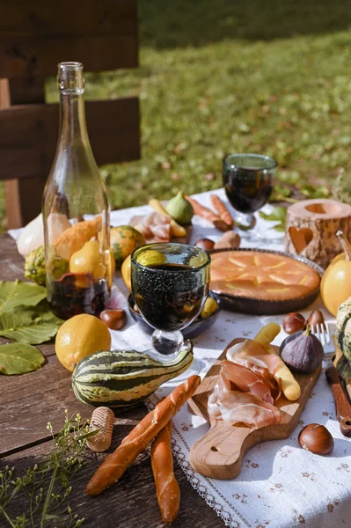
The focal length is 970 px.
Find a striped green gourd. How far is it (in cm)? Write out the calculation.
Location: (123, 377)
Opposite edges: (72, 385), (190, 363)
Size in pixels = sqrt((190 - 72)^2 + (385 - 363)^2) = 120 px
Physical size: about 12.1 cm
Depth = focal length * physical size / size in pixels = 970 * 12.1 / 120 = 97.8 cm
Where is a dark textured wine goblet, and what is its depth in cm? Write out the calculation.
Location: (169, 290)
Opposite edges: (167, 355), (171, 243)
Size in pixels = sqrt((171 - 167)^2 + (355 - 243)^2) = 112 px
Physical size: about 11.9 cm
Depth = focal length * physical size / size in pixels = 970 * 11.9 / 112 = 103.1 cm
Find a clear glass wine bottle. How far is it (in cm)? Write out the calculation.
Location: (76, 210)
Opposite edges: (70, 62), (79, 312)
Size in pixels = sqrt((79 - 70)^2 + (312 - 62)^2) = 250 px
Physical size: about 30.8 cm
Depth = focal length * physical size / size in pixels = 970 * 30.8 / 250 = 119.5 cm
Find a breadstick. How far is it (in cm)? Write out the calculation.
Location: (140, 437)
Opposite edges: (88, 494), (198, 376)
Size in pixels = sqrt((198 - 88)^2 + (494 - 376)^2) = 161 px
Physical size: about 15.3 cm
Depth = focal length * physical size / size in pixels = 970 * 15.3 / 161 = 92.2 cm
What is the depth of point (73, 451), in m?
0.928
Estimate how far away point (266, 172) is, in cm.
139.4
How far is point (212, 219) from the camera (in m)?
1.511
